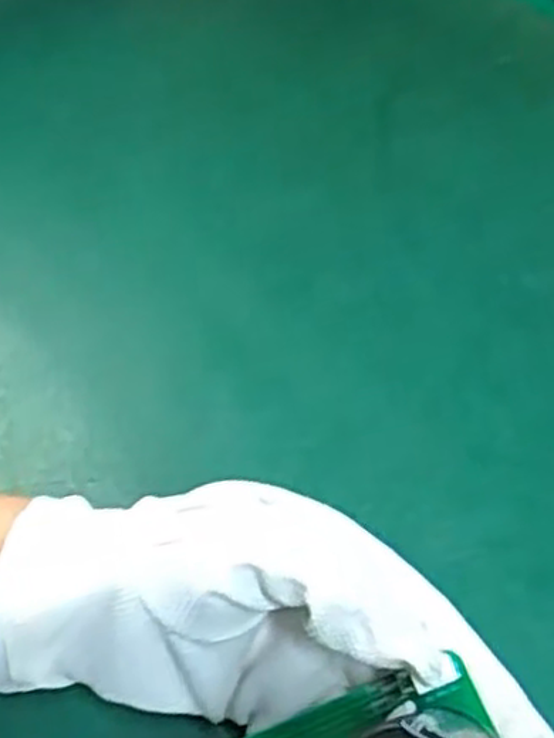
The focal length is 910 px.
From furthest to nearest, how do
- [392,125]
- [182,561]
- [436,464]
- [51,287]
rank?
[392,125] → [51,287] → [436,464] → [182,561]

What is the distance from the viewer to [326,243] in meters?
0.445

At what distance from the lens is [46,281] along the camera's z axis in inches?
17.10

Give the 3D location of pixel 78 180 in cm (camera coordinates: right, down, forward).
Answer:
(-10.3, -9.8, 46.4)

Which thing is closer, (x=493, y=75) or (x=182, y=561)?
(x=182, y=561)

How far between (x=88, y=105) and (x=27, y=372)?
0.172 metres

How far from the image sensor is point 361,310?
42.7cm

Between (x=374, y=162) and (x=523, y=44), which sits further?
(x=523, y=44)

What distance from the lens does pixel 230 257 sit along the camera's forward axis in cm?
44.4

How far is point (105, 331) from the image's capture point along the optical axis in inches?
16.52

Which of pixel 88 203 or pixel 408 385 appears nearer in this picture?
pixel 408 385

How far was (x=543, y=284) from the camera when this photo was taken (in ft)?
1.429

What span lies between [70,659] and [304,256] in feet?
0.745

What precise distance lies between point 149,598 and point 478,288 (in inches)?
9.37

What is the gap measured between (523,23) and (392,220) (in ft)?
0.581

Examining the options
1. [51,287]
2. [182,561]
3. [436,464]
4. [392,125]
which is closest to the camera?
[182,561]

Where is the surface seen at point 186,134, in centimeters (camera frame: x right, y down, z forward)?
(-4.8, -12.6, 48.0)

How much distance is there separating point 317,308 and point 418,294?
0.155 ft

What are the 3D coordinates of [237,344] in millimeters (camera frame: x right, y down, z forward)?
(-18, -12, 417)

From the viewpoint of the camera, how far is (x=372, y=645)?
25.1 centimetres

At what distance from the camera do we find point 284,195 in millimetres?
459

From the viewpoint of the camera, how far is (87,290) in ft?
1.416

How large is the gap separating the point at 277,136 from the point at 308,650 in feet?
0.942
